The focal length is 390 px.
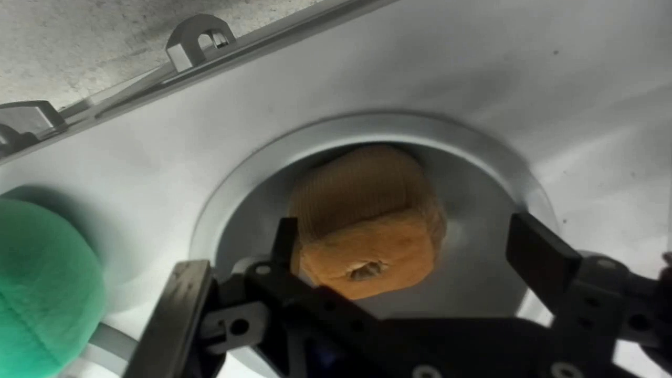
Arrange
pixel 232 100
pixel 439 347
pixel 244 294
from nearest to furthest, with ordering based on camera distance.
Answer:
pixel 439 347 → pixel 244 294 → pixel 232 100

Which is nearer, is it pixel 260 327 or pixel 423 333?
pixel 423 333

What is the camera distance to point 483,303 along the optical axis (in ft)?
0.578

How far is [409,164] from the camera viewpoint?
14.5cm

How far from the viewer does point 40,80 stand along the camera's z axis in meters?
0.599

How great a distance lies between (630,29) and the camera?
123 millimetres

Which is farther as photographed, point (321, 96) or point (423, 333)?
point (321, 96)

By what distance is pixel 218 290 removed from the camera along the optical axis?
0.368 feet

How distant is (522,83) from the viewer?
0.132 m

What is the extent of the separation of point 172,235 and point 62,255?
1.50 inches

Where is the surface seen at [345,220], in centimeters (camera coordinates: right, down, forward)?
(0.3, 1.1, 14.2)

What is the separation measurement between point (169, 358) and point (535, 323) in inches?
3.42

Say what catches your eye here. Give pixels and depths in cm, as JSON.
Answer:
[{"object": "round grey sink", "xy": [388, 126], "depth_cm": 13.5}, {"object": "brown plush toy", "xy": [367, 247], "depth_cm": 14.3}]

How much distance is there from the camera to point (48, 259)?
0.439 feet

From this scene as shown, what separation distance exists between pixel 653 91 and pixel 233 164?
15.1 centimetres

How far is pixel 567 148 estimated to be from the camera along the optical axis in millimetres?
144

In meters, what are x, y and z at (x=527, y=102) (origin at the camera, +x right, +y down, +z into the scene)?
(0.067, -0.031, 0.135)

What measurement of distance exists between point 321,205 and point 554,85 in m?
0.091
